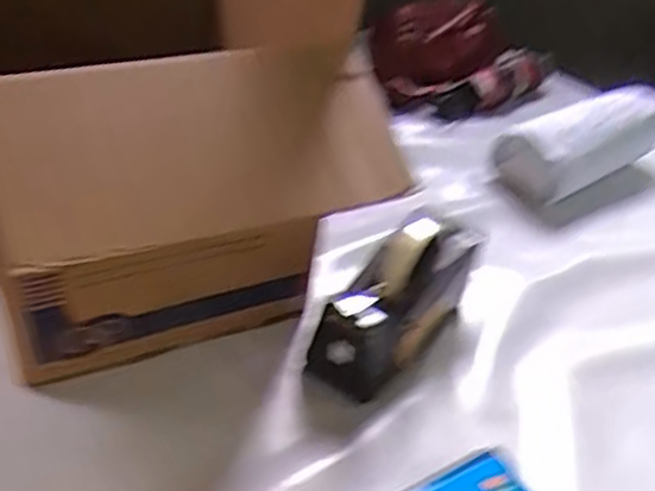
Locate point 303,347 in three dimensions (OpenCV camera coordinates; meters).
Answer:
(-0.022, 0.096, 0.679)

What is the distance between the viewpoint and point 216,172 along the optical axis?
66.6 cm

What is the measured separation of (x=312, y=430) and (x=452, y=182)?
0.473m

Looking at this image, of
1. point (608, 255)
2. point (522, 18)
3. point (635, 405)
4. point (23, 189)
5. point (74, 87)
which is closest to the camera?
point (74, 87)

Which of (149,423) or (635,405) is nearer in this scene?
(149,423)

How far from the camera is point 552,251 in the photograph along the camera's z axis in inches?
34.55

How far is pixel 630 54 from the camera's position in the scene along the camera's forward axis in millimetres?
1767

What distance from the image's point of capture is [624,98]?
3.161 feet

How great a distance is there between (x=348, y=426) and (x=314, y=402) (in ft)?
0.118

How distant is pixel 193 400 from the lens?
666 mm

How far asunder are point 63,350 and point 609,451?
47.7cm

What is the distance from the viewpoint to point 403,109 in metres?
1.073

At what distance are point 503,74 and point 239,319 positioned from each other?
62.2 centimetres

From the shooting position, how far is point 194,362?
26.46 inches

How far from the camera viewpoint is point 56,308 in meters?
0.573

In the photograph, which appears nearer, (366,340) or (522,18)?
(366,340)

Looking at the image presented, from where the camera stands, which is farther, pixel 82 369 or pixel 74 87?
pixel 82 369

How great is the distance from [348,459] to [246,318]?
0.540ft

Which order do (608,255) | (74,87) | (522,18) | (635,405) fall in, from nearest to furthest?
(74,87) → (635,405) → (608,255) → (522,18)

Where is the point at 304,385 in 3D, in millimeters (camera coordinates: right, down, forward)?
(-21, 126, 654)

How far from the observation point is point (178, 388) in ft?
2.179

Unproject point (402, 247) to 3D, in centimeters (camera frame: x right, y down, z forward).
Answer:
(6.6, 0.2, 64.6)

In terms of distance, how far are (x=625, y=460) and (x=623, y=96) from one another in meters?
0.516
